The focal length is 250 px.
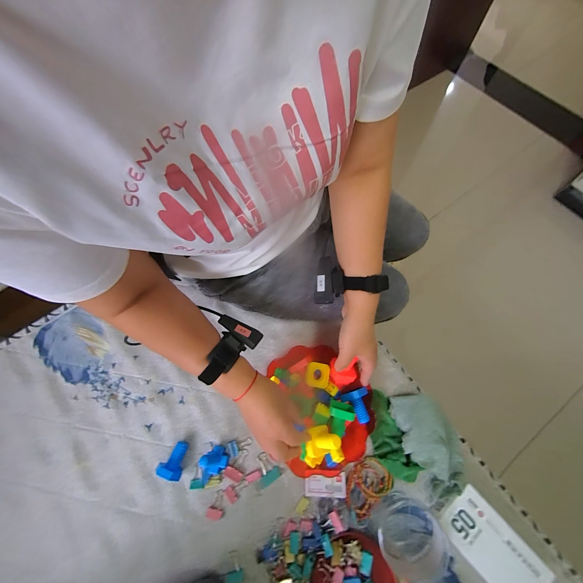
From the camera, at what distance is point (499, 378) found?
4.292ft

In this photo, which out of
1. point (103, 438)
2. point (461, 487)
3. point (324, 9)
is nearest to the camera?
point (324, 9)

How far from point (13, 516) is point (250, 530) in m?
0.458

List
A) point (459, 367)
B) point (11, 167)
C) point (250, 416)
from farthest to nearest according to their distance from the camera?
1. point (459, 367)
2. point (250, 416)
3. point (11, 167)

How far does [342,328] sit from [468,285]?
163.9 cm

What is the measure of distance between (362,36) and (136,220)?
192mm

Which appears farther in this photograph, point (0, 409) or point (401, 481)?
point (0, 409)

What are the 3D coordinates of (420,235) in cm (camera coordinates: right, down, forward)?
(29.3, -12.7, 56.3)

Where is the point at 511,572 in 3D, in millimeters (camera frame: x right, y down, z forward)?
(328, 419, 369)

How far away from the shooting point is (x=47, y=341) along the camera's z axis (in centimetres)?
51.7

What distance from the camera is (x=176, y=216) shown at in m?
0.189

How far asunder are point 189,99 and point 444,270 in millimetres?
2009

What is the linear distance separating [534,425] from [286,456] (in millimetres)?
1341

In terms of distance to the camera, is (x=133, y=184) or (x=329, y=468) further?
(x=329, y=468)

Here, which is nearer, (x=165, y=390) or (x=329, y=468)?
(x=329, y=468)

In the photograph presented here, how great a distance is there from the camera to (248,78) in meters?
0.161

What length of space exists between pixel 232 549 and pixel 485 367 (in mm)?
1484

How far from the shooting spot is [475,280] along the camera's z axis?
63.25 inches

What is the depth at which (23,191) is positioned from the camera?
0.426ft

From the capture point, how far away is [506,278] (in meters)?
1.411

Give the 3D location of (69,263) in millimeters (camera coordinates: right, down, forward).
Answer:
(-179, -22, 200)

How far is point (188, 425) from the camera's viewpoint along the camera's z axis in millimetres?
485

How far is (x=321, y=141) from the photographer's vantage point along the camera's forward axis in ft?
0.671
